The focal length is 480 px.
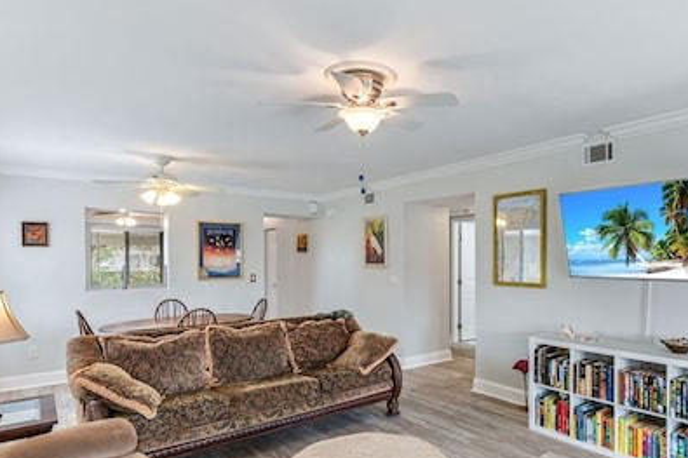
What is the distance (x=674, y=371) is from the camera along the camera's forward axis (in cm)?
284

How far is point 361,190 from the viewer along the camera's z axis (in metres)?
6.72

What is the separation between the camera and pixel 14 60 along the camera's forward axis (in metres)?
2.79

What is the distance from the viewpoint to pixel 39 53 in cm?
268

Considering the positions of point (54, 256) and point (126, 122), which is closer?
point (126, 122)

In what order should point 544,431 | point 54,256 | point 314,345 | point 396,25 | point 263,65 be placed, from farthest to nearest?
point 54,256
point 314,345
point 544,431
point 263,65
point 396,25

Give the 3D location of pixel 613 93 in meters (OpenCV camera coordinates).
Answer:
(1.72, -0.86, 2.85)

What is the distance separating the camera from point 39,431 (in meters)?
2.77

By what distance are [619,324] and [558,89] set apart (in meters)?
1.97

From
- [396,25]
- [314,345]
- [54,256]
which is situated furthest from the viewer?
[54,256]

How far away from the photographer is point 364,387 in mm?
4034

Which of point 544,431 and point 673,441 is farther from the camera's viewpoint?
point 544,431

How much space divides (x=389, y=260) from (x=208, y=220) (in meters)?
2.51

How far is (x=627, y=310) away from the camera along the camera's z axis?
3.44m

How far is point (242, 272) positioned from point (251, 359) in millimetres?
3117

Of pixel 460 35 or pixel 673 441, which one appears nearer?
pixel 460 35

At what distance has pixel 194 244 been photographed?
262 inches

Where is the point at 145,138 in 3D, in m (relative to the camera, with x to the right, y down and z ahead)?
(-1.61, -0.74, 4.33)

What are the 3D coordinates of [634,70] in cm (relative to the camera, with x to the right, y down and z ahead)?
(163, -89, 249)

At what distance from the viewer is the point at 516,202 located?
14.6ft

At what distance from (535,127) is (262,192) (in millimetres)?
4400

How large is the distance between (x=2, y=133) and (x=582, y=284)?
4.93 metres

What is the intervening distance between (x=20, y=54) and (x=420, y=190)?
3.95 metres
